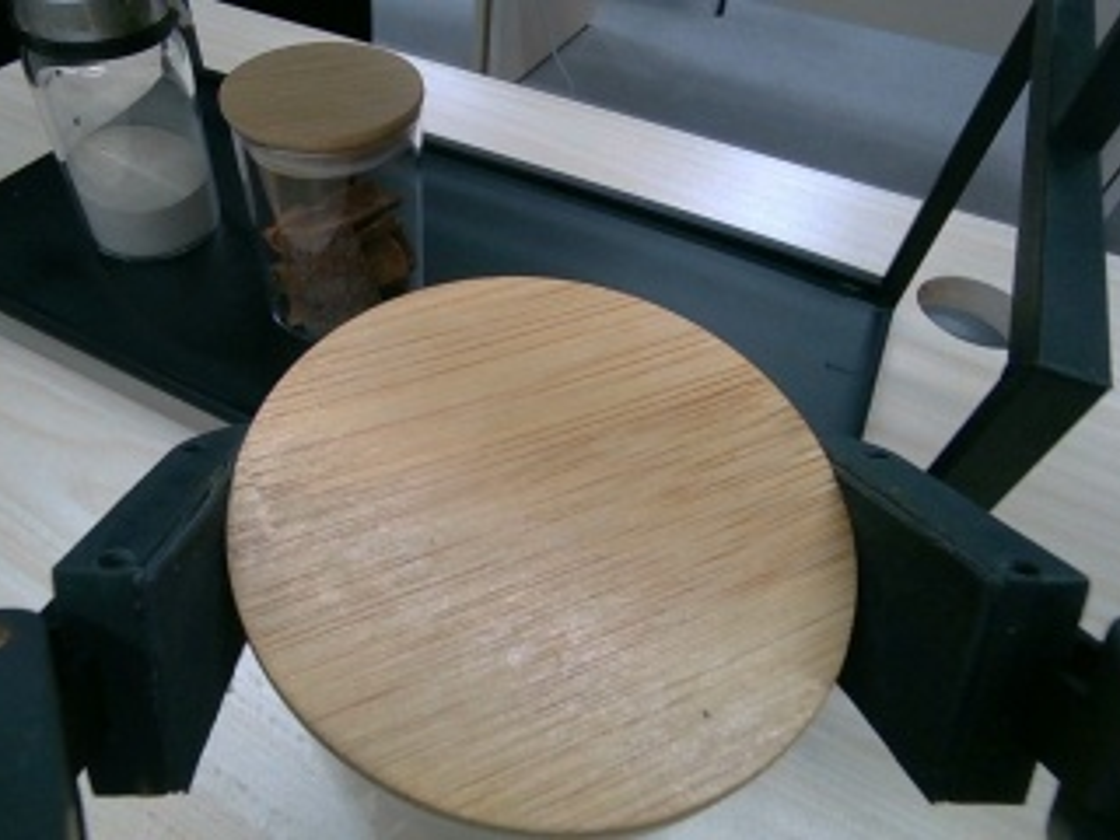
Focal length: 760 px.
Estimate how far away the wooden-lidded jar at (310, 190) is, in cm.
26.1
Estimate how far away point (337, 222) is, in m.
0.26
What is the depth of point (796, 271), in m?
0.33
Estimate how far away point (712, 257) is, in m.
0.34
